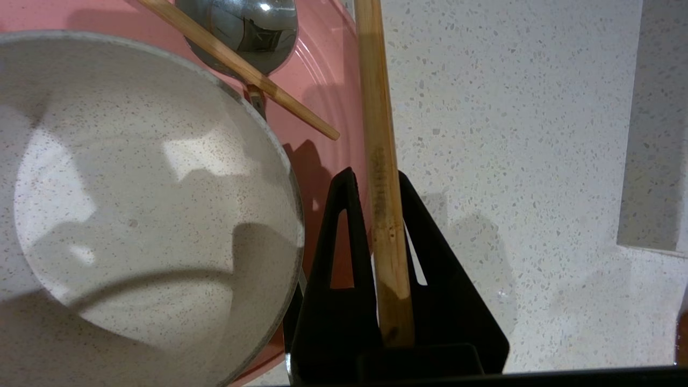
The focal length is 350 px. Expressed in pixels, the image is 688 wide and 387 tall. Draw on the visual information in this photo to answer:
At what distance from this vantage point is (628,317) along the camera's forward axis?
0.943 ft

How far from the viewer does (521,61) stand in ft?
0.801

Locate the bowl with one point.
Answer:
(140, 205)

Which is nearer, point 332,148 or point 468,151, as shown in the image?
point 332,148

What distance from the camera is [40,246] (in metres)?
0.136

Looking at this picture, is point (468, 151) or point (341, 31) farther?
point (468, 151)

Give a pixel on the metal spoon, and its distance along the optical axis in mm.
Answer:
(252,27), 145 mm

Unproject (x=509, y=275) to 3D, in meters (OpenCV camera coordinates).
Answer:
(0.113, 0.052, 0.234)

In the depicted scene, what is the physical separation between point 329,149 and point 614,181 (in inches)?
10.15

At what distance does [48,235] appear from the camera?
0.137 meters

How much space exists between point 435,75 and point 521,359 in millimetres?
200

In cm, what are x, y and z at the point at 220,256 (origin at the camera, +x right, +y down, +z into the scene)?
(-5.3, 2.6, 15.3)

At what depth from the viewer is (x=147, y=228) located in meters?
0.146

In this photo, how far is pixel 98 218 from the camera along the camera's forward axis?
0.141 m

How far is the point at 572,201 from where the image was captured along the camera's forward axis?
0.867 feet

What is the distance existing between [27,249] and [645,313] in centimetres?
42.5

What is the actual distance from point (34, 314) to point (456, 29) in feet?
0.842

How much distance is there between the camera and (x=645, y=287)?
0.979 ft
